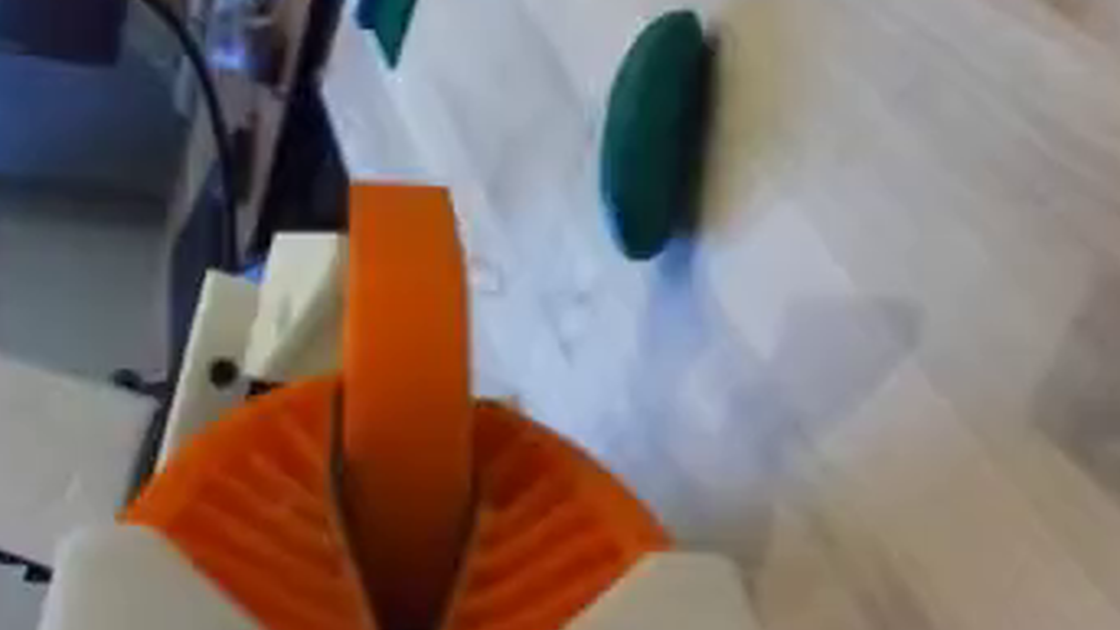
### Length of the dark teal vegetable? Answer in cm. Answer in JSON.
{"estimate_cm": 9.3}

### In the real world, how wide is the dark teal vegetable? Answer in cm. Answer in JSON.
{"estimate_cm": 4.0}

